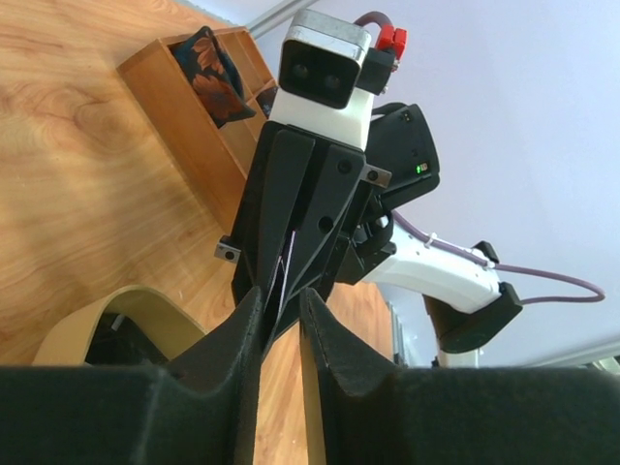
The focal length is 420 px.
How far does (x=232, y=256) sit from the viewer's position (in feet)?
0.87

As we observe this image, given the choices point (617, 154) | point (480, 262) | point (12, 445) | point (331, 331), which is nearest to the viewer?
point (12, 445)

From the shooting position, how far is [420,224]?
1005 mm

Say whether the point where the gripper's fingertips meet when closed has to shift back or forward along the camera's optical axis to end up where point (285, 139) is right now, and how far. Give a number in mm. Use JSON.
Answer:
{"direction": "forward", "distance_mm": 73}

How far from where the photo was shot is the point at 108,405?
3.1 centimetres

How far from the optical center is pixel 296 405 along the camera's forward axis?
1.315ft

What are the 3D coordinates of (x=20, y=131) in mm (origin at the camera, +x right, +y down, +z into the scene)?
(-165, -58, 229)

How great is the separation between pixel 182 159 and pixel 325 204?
0.21m

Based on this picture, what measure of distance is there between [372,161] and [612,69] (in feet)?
2.67

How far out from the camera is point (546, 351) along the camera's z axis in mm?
1069

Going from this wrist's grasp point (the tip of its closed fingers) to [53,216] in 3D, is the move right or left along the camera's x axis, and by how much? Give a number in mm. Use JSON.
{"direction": "left", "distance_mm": 135}

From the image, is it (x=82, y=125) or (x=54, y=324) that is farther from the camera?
(x=82, y=125)

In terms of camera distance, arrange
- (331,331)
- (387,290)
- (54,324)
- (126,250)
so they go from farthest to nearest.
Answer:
(387,290), (126,250), (54,324), (331,331)

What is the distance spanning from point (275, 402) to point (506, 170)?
2.589 feet

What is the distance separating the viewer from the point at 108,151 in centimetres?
29.3

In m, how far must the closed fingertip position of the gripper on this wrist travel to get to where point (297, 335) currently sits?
0.34

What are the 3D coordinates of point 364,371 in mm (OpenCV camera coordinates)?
(10, 24, 74)

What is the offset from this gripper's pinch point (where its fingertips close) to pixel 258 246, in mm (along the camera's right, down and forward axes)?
(-17, -13, 64)

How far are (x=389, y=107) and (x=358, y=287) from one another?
55.6cm

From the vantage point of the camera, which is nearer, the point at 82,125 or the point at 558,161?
the point at 82,125

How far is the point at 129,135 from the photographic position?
1.069 feet

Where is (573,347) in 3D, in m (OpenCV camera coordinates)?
(0.647, 0.283, 1.055)

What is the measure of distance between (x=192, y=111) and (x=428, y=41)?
69.6 cm

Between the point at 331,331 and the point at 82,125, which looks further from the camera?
the point at 82,125

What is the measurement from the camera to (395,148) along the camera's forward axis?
0.30m

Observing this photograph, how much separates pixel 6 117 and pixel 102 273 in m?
0.10

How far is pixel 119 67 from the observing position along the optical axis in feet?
1.13
